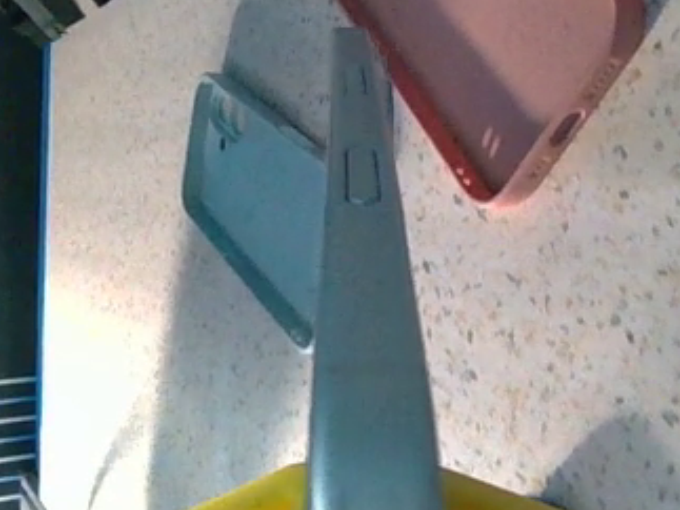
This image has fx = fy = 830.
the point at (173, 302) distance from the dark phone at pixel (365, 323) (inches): 15.8
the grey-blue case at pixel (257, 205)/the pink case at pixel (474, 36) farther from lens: grey-blue case
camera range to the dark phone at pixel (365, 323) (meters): 0.072
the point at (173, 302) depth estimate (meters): 0.462
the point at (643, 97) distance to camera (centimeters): 19.8
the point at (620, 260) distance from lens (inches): 8.1
